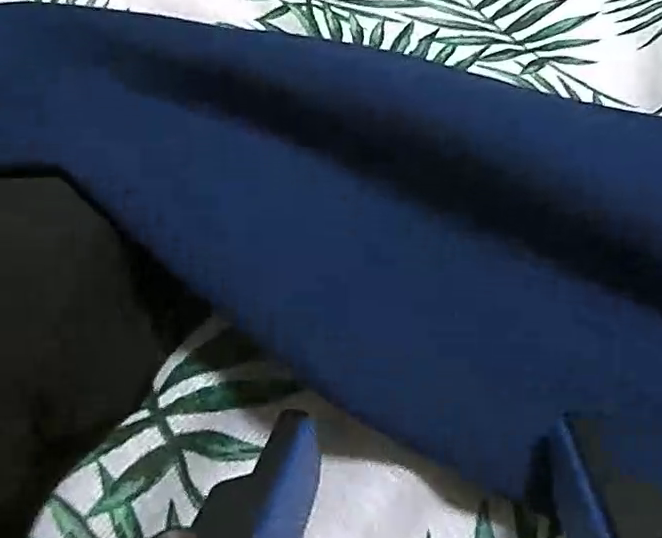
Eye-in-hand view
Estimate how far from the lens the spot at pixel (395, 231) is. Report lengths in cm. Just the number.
11.5

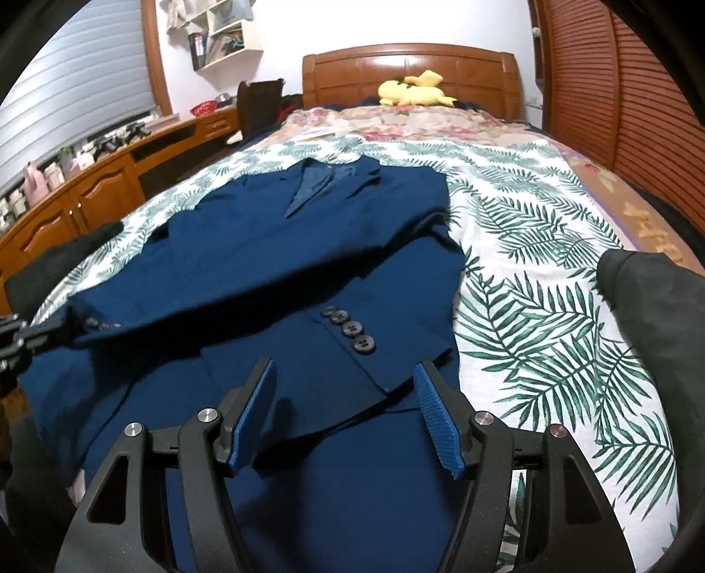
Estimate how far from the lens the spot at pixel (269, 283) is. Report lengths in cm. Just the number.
21.4

